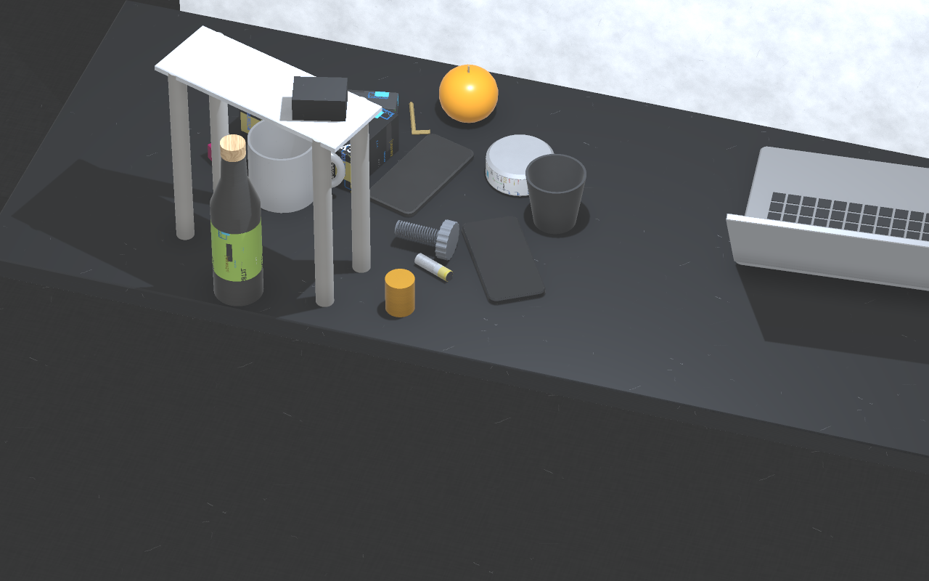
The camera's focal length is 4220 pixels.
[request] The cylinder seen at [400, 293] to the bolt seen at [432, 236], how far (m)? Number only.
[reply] 0.12
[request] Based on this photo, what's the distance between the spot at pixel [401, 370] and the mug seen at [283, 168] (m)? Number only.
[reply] 0.79
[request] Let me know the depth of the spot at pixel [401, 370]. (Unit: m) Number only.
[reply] 5.88
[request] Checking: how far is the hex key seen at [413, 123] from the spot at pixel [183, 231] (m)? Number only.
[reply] 0.35
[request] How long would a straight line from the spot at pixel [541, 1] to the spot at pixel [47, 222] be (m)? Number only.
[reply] 0.79
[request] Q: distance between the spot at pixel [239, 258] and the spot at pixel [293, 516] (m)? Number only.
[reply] 0.74
